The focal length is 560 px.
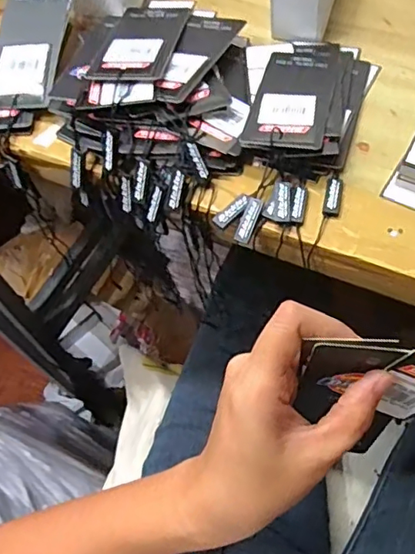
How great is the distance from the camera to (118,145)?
362 millimetres

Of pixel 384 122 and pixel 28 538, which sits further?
pixel 384 122

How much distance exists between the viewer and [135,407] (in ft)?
1.90

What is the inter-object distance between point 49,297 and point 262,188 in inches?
27.82

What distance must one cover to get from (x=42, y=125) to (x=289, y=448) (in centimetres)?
28.9

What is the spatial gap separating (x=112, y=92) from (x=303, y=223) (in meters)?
0.15

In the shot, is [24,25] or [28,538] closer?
[28,538]

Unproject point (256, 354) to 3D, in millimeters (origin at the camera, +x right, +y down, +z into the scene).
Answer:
(20, 31, 221)

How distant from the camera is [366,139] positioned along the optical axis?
1.188ft

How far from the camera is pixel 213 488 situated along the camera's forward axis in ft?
0.78

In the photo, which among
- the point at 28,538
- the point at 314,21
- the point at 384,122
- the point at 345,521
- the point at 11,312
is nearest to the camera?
the point at 28,538

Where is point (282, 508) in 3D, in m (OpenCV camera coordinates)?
(0.032, 0.099, 0.232)

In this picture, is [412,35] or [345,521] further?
[345,521]

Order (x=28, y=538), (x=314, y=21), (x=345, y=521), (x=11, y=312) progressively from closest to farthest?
(x=28, y=538)
(x=314, y=21)
(x=345, y=521)
(x=11, y=312)

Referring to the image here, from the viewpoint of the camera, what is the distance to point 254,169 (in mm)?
363

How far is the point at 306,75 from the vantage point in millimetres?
382

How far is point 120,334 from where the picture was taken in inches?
44.79

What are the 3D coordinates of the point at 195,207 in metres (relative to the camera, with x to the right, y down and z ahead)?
(-0.006, -0.043, 0.352)

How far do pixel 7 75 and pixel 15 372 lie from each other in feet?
3.21

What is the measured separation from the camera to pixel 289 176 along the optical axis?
34.8cm

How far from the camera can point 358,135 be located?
0.36m

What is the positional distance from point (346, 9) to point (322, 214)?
0.677 ft

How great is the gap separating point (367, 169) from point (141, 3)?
23.3 cm
